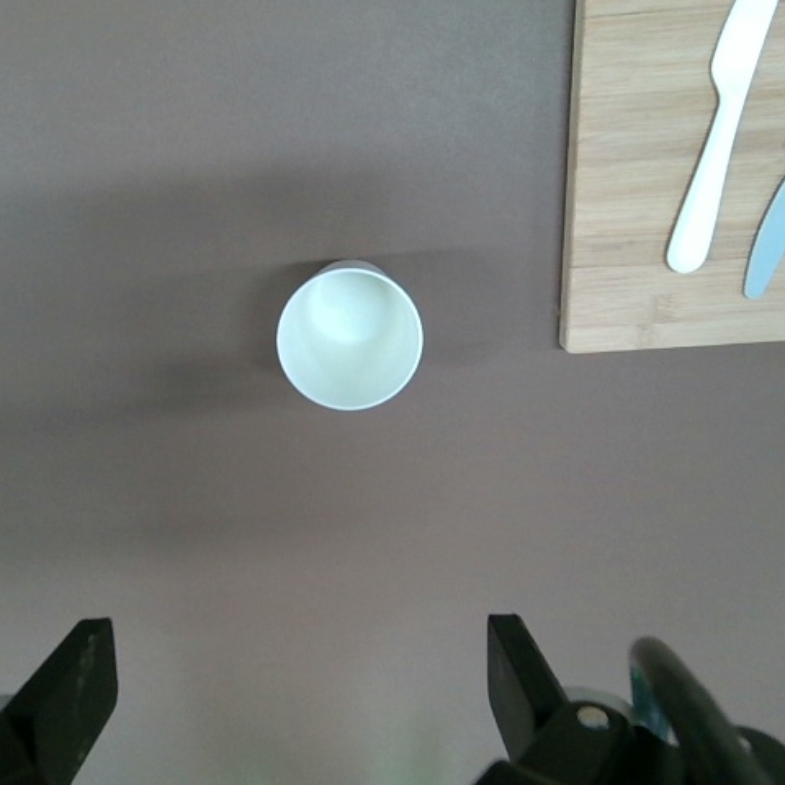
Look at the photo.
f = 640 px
1. To line the hand up with the white cup located at (350, 326), how far left or right, and how far up or down? Reply in plain English.
Slide 0.7 inches to the right and 3.0 inches up.
2. How far past the fingertips, in the pointing direction, is the white cup located at (350, 326)? Reply in plain English.
Approximately 9.9 inches.
